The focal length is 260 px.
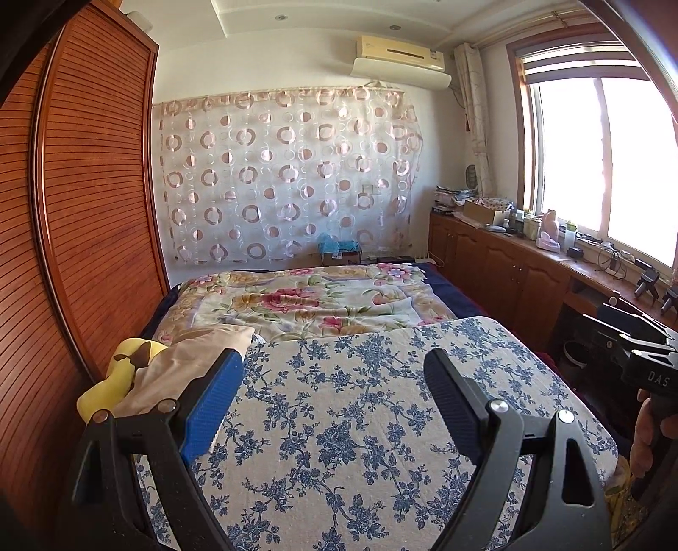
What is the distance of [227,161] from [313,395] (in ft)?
6.414

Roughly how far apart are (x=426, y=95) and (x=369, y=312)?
204.4cm

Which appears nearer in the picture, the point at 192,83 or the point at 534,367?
the point at 534,367

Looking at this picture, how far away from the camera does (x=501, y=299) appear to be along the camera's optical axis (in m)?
1.459

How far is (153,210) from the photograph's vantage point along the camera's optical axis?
103.1 cm

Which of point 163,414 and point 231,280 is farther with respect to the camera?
point 231,280

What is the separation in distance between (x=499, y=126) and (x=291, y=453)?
2.414m

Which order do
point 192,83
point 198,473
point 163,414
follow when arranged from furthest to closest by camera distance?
1. point 192,83
2. point 198,473
3. point 163,414

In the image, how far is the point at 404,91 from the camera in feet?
5.662

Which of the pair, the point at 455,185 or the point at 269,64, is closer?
the point at 269,64

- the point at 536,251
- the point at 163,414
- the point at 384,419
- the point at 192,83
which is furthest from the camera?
the point at 192,83

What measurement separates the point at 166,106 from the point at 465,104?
2517 millimetres

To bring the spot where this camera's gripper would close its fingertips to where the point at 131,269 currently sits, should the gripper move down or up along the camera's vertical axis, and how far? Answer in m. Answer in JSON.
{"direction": "up", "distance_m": 0.095}

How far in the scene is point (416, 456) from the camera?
9.86 inches

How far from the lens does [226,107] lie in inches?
62.12

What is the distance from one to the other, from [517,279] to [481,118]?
4.507 ft

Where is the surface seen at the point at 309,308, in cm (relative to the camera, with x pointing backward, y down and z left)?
(-114.1, 10.6, 9.9)

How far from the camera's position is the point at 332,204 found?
81.21 inches

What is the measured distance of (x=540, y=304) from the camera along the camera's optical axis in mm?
1122

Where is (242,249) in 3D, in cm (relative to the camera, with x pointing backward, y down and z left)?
(-206.6, -29.3, 73.5)

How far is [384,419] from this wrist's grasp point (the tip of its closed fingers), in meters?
0.243

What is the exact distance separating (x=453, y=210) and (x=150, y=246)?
2.127 metres

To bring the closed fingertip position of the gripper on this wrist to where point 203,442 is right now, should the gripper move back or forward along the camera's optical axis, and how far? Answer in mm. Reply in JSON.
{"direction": "back", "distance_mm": 59}

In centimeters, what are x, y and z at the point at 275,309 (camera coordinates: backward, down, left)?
(-115.3, 11.0, 25.1)

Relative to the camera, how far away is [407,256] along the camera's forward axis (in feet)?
7.468

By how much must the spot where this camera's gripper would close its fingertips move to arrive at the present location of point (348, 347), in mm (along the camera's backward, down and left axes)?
(-332, 78, -30)

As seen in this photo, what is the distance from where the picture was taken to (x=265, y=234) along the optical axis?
205.5 centimetres
